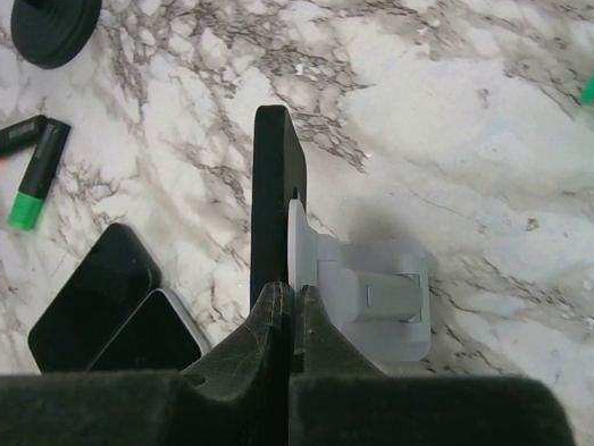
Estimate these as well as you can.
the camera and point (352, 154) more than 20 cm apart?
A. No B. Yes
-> B.
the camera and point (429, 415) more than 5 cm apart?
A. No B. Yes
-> A.
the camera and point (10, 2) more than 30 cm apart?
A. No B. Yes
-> B.
